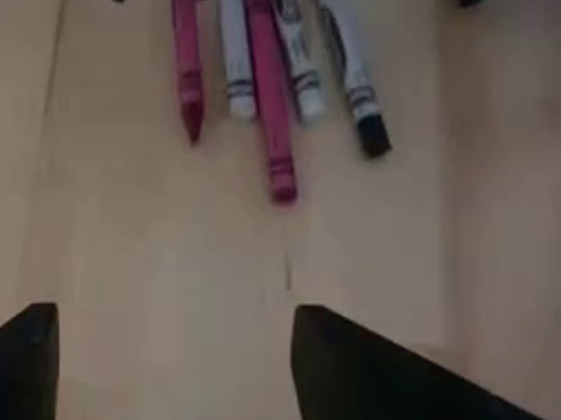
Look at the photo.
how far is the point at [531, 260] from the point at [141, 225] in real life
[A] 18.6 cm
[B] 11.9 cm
B
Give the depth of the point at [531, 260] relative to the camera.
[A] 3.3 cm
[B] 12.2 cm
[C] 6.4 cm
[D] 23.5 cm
D
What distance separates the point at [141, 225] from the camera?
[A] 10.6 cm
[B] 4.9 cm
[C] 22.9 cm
C
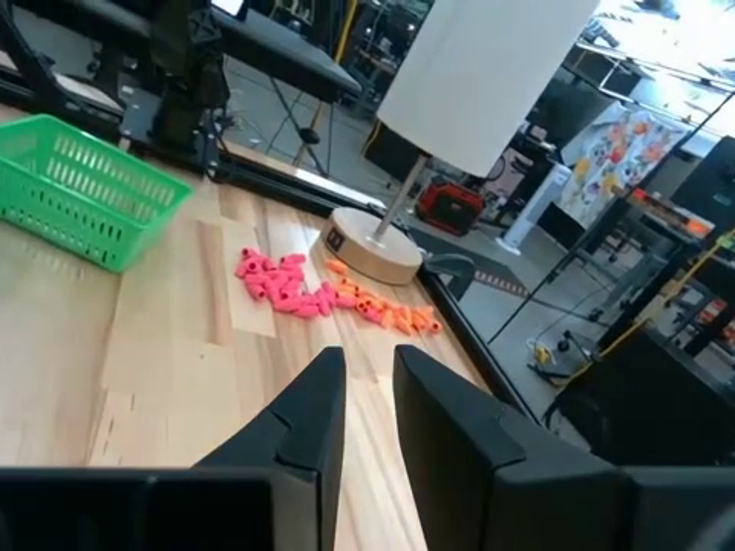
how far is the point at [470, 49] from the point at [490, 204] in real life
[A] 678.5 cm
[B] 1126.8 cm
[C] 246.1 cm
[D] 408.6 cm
D
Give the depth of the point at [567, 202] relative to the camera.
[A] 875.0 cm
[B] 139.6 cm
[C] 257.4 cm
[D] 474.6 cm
D
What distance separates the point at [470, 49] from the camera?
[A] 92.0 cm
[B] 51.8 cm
B
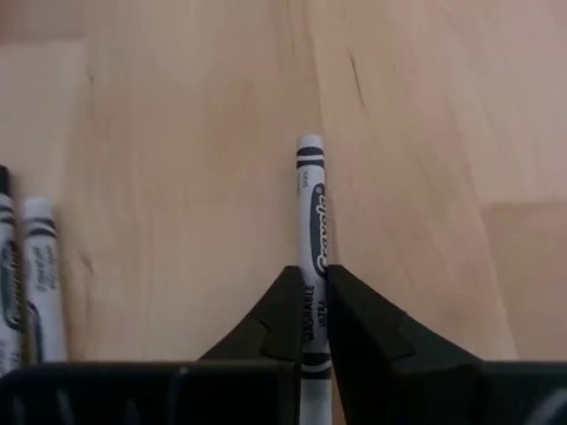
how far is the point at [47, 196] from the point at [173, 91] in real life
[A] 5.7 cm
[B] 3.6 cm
A
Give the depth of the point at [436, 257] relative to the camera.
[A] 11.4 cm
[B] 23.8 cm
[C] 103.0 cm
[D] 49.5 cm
A
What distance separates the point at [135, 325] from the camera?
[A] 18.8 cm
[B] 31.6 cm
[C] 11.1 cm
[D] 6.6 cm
C
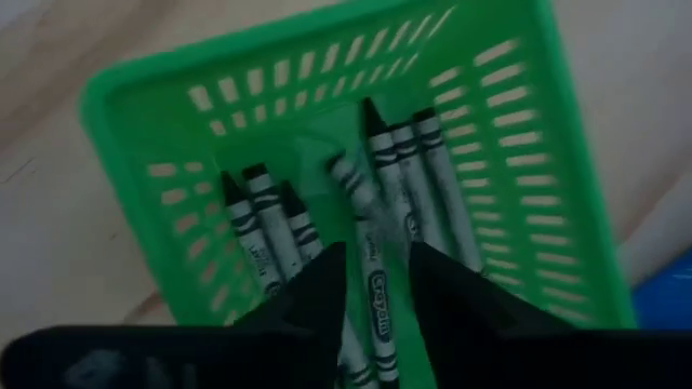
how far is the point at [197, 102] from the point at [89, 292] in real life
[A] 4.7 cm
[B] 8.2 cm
B
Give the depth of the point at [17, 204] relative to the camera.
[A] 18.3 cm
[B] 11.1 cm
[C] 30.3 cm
B
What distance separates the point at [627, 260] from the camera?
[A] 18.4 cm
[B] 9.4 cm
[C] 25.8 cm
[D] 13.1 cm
A
